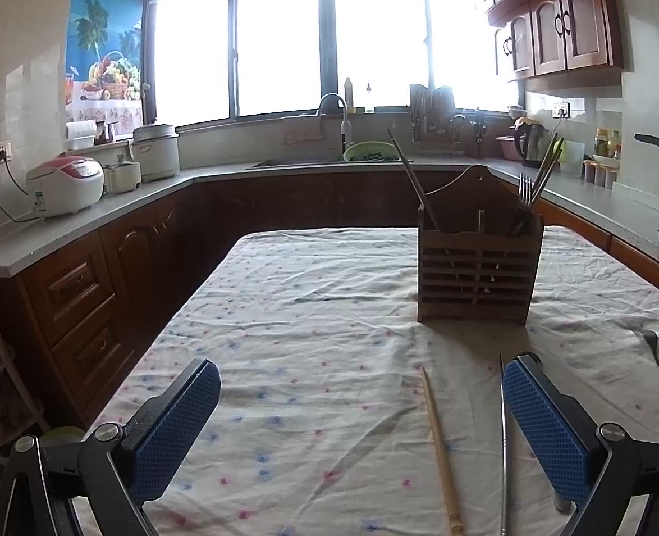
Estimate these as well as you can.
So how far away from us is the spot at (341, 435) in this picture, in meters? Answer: Somewhere near 0.26 m.
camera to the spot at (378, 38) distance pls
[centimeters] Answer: About 190 cm from the camera.
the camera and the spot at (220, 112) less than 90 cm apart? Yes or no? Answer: no
